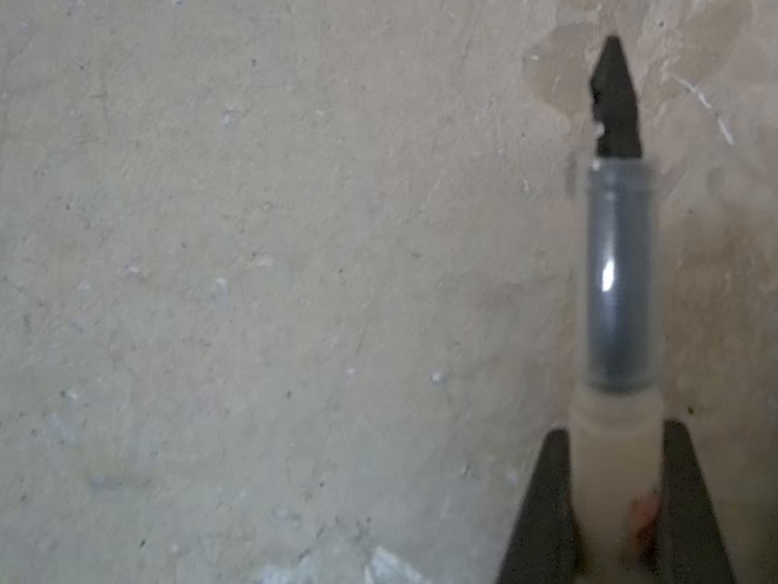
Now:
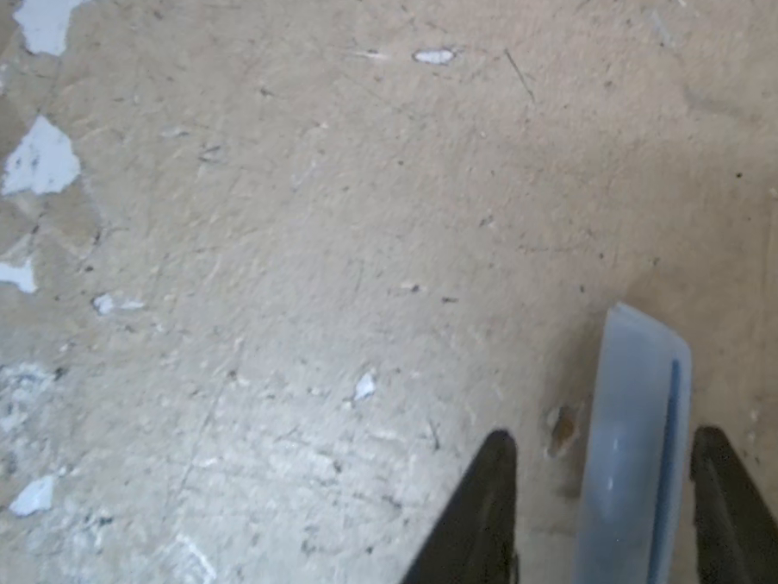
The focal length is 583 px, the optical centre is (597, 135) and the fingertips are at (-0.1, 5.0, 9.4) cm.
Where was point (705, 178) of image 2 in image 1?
[115, 557]
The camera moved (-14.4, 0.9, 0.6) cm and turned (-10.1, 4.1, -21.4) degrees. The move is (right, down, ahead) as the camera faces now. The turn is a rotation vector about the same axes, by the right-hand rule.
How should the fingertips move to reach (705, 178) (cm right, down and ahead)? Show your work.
Same point in image 1: (115, 557)
Lens distortion: small
With the camera's turn undone = (115, 557) rotated by (10.1, -4.1, 21.4) degrees = (-20, 241)
Disparity in x = -20 − 705 = -725 px
Pixels from centre = -20 − 597 = -617 px
Depth = (focal length × move right − pixels from centre × move ahead) ÷ disparity = (583 × (-14.4) − (-617) × 0.6) ÷ (-725) = (-8395.2 − (-370.2)) ÷ (-725) = -8025 ÷ (-725) = 11.1 cm
Right of the camera = (x − centre x) × depth ÷ focal length = (705 − 597) × 11.1 ÷ 583 = 2.1 cm
Down from the camera = (y − centre y) × depth ÷ focal length = (178 − 135) × 11.1 ÷ 583 = 0.8 cm
Offset = (right, down, depth) − fingertips = (2.1, 0.8, 11.1) − (-0.1, 5.0, 9.4) = (2.2, -4.2, 1.7) cm
Between the fingers? no
